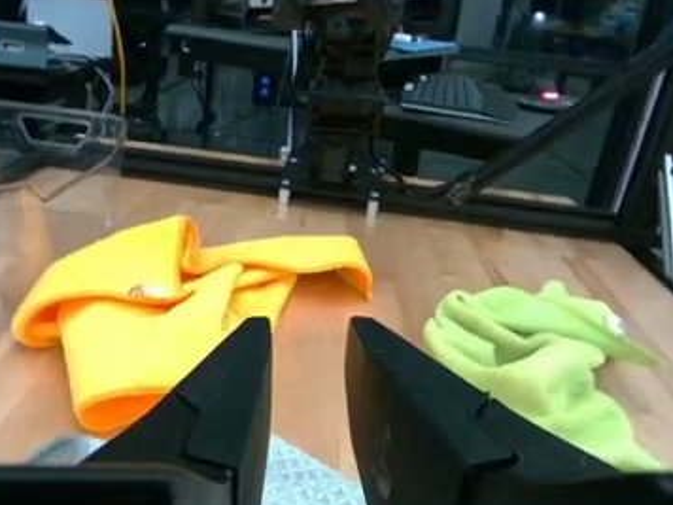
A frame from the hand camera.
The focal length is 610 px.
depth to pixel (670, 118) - 0.722 m
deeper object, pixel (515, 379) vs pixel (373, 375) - Pixel (515, 379)
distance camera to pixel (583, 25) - 3.368 m
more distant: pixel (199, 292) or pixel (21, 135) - Pixel (21, 135)
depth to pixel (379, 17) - 0.524 m
